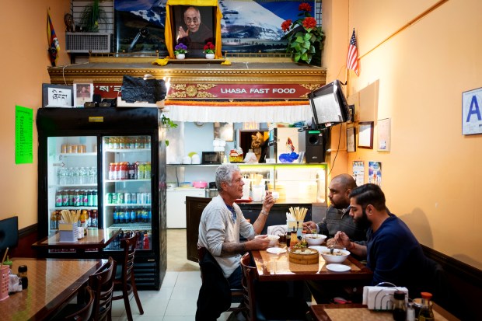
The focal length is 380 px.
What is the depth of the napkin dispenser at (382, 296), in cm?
213.9
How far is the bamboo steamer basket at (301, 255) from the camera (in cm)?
305.5
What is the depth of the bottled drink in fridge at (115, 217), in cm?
581.6
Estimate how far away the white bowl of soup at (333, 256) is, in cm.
306.4
